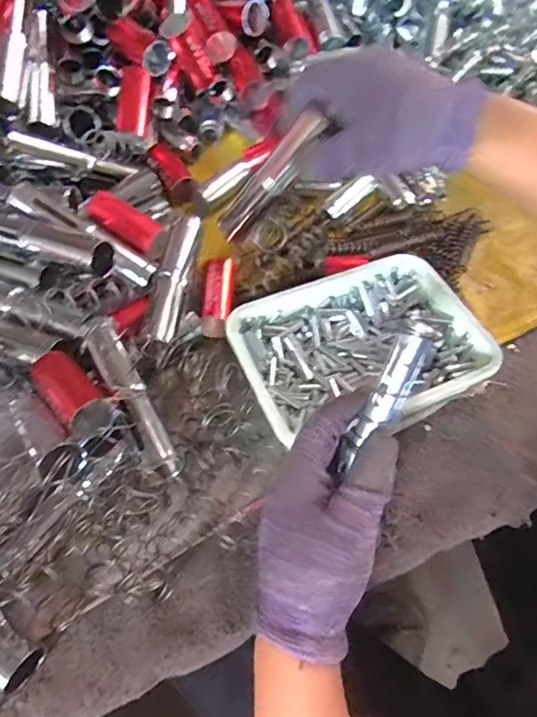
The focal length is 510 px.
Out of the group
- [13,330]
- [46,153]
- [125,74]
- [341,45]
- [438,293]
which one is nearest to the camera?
[13,330]

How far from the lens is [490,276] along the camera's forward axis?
46.8 centimetres

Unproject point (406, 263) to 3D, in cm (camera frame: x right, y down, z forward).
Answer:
(11.3, -7.7, 41.9)

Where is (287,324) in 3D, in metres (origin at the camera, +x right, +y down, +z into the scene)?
(0.015, -0.027, 0.406)

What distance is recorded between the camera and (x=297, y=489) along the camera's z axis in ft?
0.89

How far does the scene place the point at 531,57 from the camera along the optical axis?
0.53m

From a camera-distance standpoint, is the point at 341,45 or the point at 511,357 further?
the point at 341,45

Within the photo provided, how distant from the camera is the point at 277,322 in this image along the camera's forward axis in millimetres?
405

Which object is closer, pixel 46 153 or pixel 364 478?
pixel 364 478

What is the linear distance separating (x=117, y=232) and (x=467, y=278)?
1.013 feet

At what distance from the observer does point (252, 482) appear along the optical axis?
34.7 cm

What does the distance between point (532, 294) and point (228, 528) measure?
1.090 feet

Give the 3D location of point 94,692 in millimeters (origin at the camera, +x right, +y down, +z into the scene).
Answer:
(-98, 188, 286)

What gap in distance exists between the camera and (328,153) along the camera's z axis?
0.34 meters

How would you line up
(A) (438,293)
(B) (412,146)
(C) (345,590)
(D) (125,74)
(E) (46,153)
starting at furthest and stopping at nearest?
(D) (125,74) > (E) (46,153) > (A) (438,293) > (B) (412,146) > (C) (345,590)

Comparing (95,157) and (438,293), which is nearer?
(438,293)

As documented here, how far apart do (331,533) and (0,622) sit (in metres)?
0.19

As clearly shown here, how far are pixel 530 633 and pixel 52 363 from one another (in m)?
0.48

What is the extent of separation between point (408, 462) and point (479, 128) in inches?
8.73

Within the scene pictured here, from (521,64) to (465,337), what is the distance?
13.50 inches

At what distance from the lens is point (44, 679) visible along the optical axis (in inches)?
11.29

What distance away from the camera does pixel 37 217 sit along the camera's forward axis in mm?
397

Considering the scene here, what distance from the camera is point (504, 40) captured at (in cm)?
53.8
